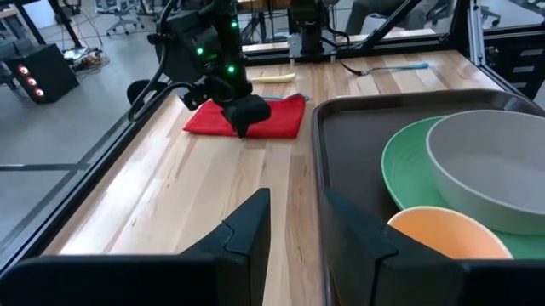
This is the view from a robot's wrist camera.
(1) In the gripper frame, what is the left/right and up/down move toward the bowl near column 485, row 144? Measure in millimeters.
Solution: To line the gripper up with the bowl near column 485, row 144 in its own frame, it should move 271mm right and 55mm down.
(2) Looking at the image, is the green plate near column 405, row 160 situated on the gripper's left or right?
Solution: In the photo, the green plate near column 405, row 160 is found to the right of the gripper.
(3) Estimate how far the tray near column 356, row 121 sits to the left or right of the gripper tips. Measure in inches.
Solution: Measured sideways from the fingers, the position of the tray near column 356, row 121 is 5.4in right.
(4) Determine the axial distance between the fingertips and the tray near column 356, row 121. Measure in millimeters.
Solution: Depth-wise, along the approach, the tray near column 356, row 121 lies in front of the fingers by 396mm.
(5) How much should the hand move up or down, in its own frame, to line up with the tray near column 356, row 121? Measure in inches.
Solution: In gripper coordinates, the vertical correction needed to align with the tray near column 356, row 121 is 2.3in down.
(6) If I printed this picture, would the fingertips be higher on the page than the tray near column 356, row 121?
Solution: No.
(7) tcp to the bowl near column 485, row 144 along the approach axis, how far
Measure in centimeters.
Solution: The forward distance from the fingertips along the tool axis to the bowl near column 485, row 144 is 25.2cm.
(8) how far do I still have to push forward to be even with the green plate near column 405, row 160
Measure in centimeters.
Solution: In the pointing direction, the distance still to close between the jaws and the green plate near column 405, row 160 is 26.1cm.
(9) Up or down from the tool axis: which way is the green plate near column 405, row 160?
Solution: For pointing at the green plate near column 405, row 160, the required vertical shift in the gripper's frame is down.
